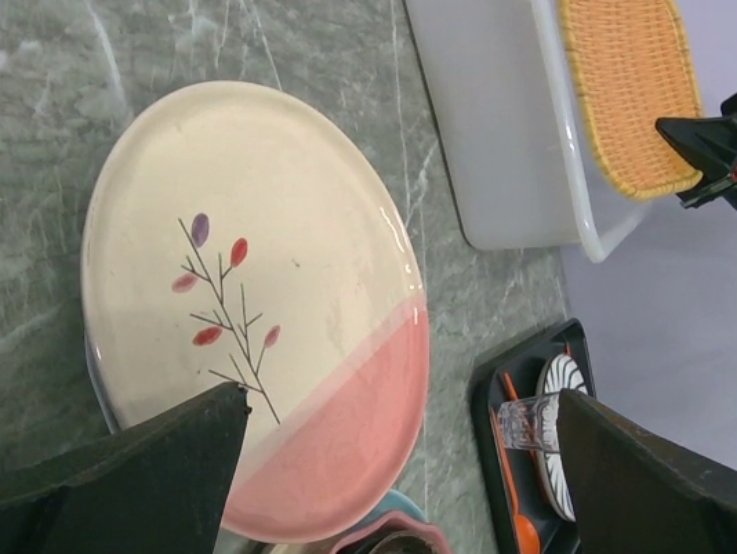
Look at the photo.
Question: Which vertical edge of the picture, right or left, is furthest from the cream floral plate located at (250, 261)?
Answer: Right.

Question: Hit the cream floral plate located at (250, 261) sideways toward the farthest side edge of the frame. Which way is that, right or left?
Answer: Right.

